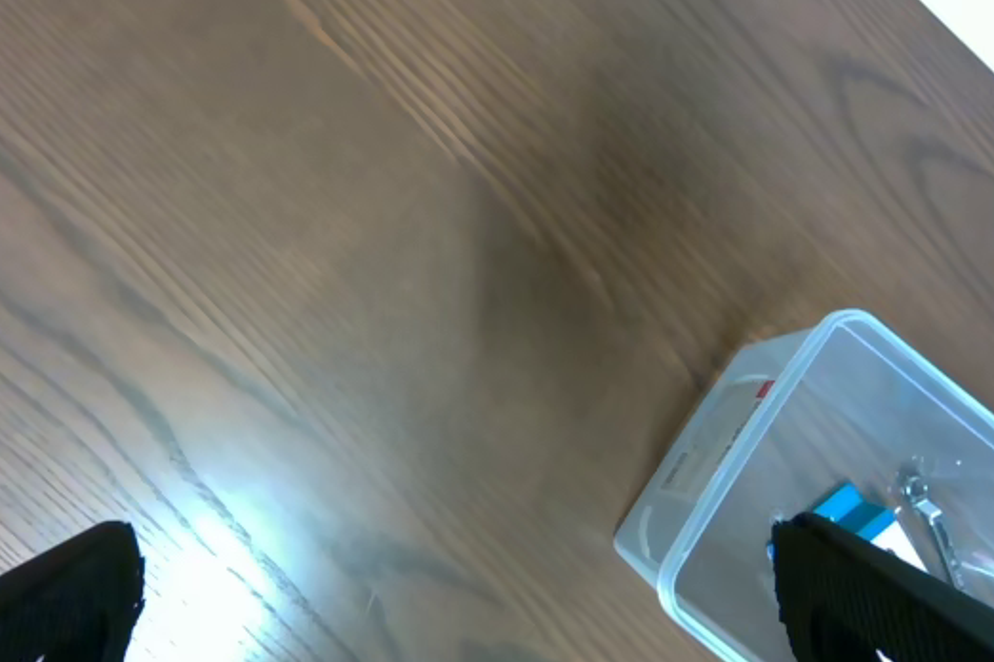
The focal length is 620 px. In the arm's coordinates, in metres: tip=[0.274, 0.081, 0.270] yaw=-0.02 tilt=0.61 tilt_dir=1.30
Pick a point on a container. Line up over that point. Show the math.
Container: pixel (831, 411)
Going straight down, the gripper lands at: (394, 445)
Offset right in the image ≈ 0.291 m
Offset up in the image ≈ 0.023 m
Image right, in the arm's axes = (cos(yaw), sin(yaw)) = (cos(-0.02), sin(-0.02)) = (1.000, -0.020)
Image up, in the arm's axes = (-sin(yaw), cos(yaw)) = (0.020, 1.000)
Move = offset right * image right + offset up * image up = 0.291 * (1.000, -0.020) + 0.023 * (0.020, 1.000) = (0.291, 0.017) m
Goal = tip + move = (0.274, 0.081) + (0.291, 0.017) = (0.565, 0.098) m
Distance to move = sqrt(0.291^2 + 0.017^2) = 0.291 m
Lined up before moving (within 0.02 m)? 0.291 >= 0.02, so no
